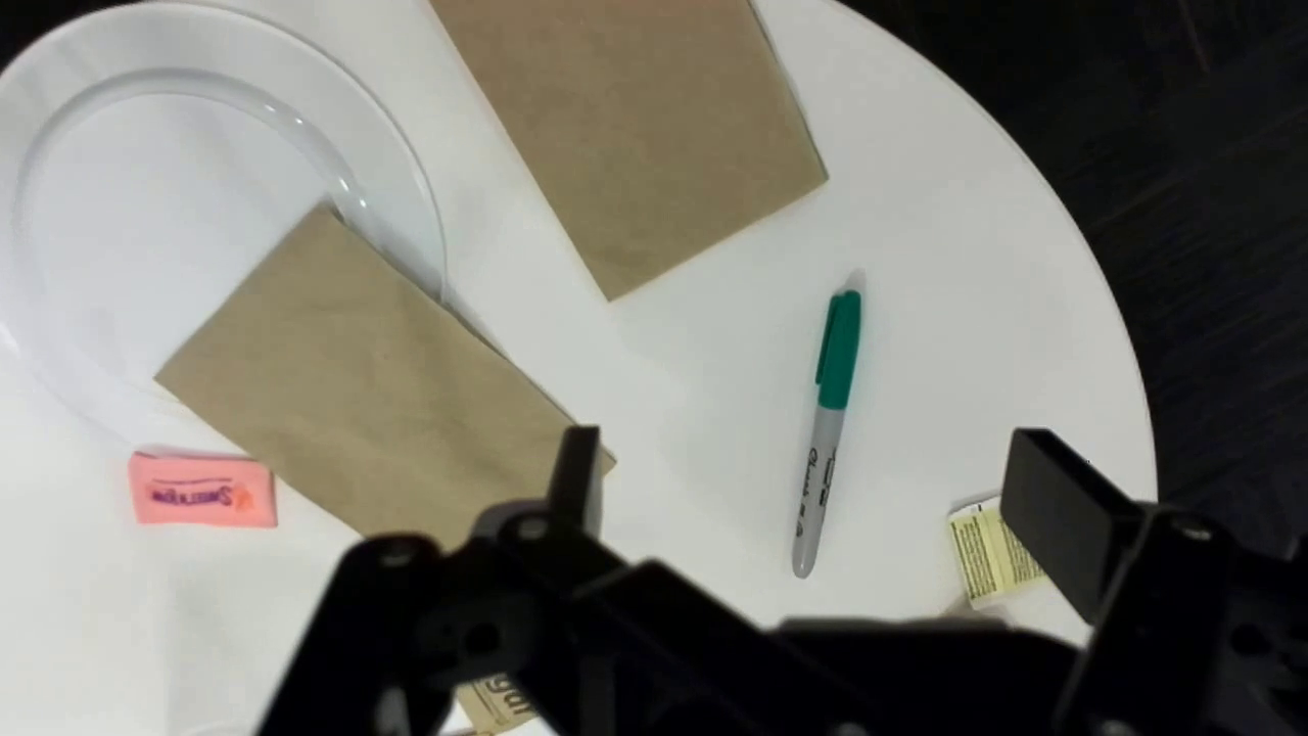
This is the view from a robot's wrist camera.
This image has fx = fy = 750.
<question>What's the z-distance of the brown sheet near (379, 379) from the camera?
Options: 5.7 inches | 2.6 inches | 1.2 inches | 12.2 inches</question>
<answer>12.2 inches</answer>
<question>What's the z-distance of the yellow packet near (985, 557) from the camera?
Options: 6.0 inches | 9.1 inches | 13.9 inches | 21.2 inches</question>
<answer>13.9 inches</answer>
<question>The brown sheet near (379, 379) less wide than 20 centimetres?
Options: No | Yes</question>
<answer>Yes</answer>
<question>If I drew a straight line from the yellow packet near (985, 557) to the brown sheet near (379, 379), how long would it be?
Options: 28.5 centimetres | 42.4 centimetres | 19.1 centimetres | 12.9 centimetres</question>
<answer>28.5 centimetres</answer>
